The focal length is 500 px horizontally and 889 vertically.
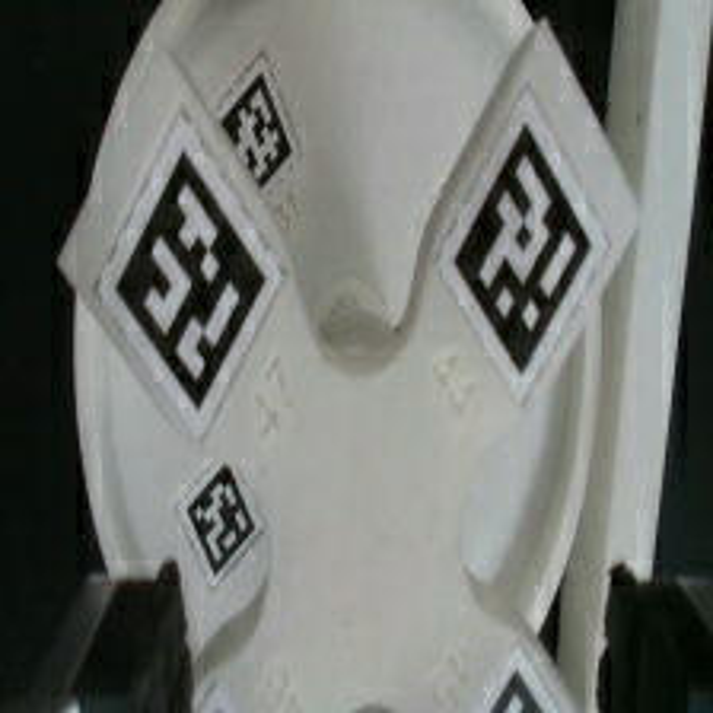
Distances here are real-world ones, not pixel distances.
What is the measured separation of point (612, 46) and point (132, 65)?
0.610 feet

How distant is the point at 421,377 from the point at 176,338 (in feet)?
0.158

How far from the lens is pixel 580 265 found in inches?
3.97

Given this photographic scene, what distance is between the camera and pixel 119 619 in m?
0.071

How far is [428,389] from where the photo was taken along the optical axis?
10.1cm

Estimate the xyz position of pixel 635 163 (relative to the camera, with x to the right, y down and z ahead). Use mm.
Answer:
(104, -40, 192)

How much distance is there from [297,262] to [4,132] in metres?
0.115

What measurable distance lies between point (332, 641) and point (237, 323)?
0.139 ft

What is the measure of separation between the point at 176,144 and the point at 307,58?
0.111 metres

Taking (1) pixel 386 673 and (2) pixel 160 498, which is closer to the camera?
(1) pixel 386 673

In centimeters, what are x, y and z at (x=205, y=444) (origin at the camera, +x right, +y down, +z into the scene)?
(-3.1, 1.0, 10.0)

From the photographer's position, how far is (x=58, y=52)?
7.51 inches

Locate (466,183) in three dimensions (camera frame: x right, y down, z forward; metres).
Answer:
(0.020, -0.018, 0.098)

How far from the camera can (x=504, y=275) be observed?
3.93 inches

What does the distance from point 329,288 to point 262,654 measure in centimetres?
11.2

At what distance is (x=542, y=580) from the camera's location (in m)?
0.214

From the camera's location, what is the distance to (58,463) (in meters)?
0.208

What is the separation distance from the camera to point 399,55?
0.198 m

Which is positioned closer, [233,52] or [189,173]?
[189,173]

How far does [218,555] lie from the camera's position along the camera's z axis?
0.700ft
